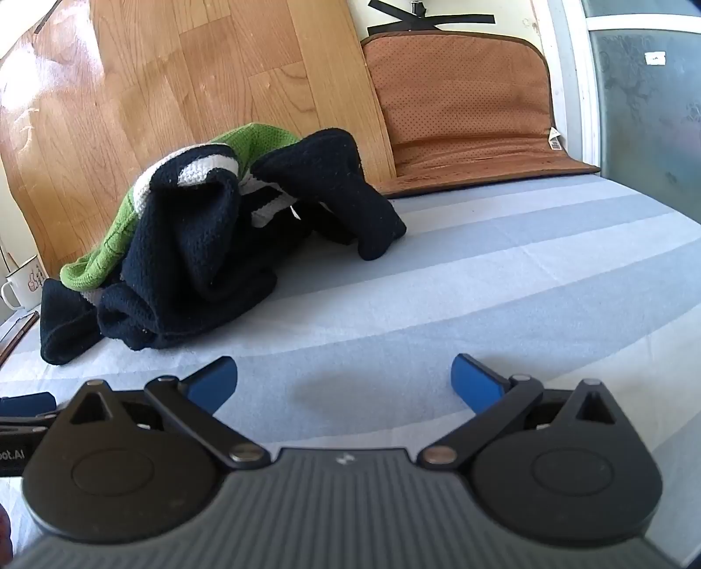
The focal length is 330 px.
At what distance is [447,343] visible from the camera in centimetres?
18.0

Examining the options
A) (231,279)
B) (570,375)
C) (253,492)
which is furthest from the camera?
(231,279)

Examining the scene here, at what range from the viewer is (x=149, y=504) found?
0.128 feet

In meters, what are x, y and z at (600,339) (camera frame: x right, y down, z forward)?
(0.150, 0.031, 0.156)

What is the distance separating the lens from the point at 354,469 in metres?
0.055

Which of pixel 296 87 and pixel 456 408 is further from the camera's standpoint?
pixel 296 87

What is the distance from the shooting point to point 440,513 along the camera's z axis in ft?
0.140

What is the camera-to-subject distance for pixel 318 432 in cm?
14.8

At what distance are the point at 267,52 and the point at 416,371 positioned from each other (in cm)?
41.2

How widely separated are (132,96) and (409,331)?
468 millimetres

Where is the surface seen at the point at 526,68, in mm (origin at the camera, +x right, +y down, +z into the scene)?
(285, -364, 390)

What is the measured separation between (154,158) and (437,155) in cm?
42.0

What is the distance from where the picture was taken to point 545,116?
1.409 feet

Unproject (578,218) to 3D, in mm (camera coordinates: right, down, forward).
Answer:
(232, -73, 272)

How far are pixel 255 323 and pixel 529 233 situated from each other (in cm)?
24.3

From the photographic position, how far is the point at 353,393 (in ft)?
0.537

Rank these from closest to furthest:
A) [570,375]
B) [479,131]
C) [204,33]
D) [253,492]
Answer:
[253,492], [570,375], [204,33], [479,131]

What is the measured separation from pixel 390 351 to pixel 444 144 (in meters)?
0.378

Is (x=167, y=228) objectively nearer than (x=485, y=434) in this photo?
No

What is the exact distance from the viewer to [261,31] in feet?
1.023

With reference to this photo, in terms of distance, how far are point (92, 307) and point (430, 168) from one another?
44.5cm

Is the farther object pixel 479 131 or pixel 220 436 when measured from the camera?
pixel 479 131

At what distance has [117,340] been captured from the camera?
0.754ft
